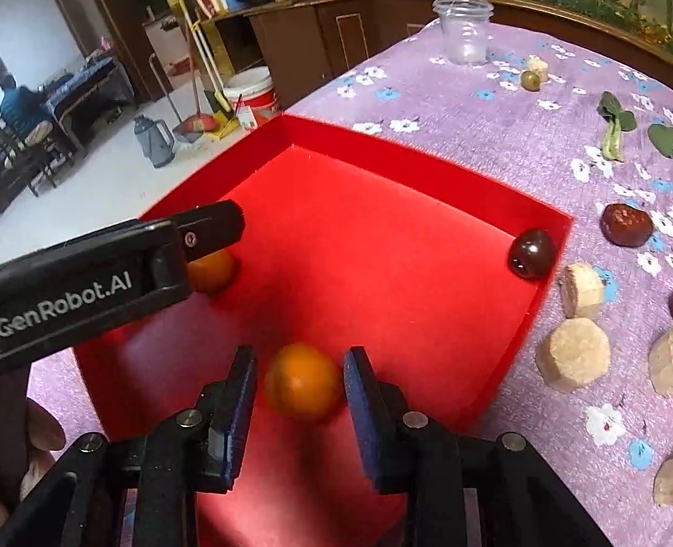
[INFO] camera-to-red tray seen at (418, 160) distance: 19.8 centimetres
[INFO] Euclidean distance the point at (517, 176) to the red tray seen at (418, 160): 8.3 centimetres
[INFO] d(the dark red date seen at (531, 253), the point at (292, 232)): 14.4 centimetres
[INFO] range to the dark red date seen at (531, 253): 15.0 centimetres
